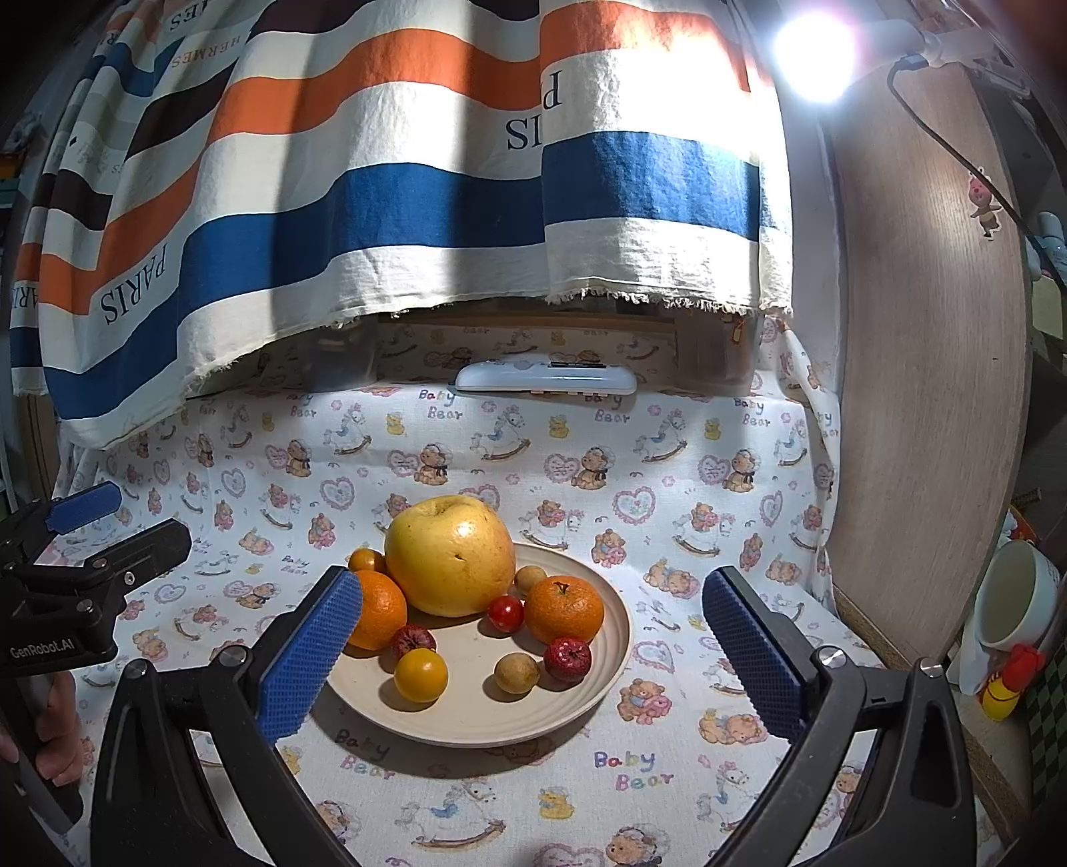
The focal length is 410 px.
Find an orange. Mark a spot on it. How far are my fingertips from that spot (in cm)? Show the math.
Where the fingertips would meet: pixel (537, 562), depth ~ 12.9 cm
Orange: pixel (565, 606), depth ~ 22.8 cm
Forward = object depth - fingertip depth = 22.8 - 12.9 = 9.9 cm
Right of the fingertips ~ 1.7 cm
Down from the fingertips ~ 5.6 cm
Total distance = sqrt(forward**2 + right**2 + down**2) = sqrt(9.9**2 + 1.7**2 + 5.6**2) = 11.5 cm
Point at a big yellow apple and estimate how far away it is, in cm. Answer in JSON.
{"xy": [450, 552], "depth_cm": 23.6}
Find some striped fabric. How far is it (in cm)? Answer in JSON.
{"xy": [257, 173], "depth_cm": 21.0}
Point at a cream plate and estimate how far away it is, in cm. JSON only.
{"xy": [472, 715], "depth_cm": 18.1}
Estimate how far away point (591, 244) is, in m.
0.24
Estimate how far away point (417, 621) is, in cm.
25.1
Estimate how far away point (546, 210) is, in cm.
25.5
